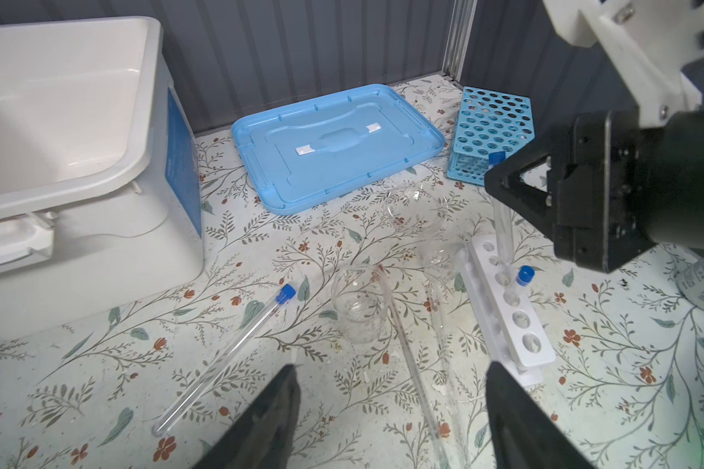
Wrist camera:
- Which direction, left or right, is a sideways-moving arm going if it passes over the capped tube located at (526, 275) before the loose test tube located at (226, 359)?
- left
- Would a sideways shift to the camera's right take the gripper toward or away from the capped tube located at (526, 275)?
- toward
- If a banner gradually covered the image from the top down, which of the capped tube located at (526, 275) or the loose test tube located at (226, 359) would be hidden first?
- the capped tube
- In a 1x2 grid whose cells are indexed by decreasing x, which cell contains the small white tube rack located at (541, 355), column 0 or column 1?
- column 0
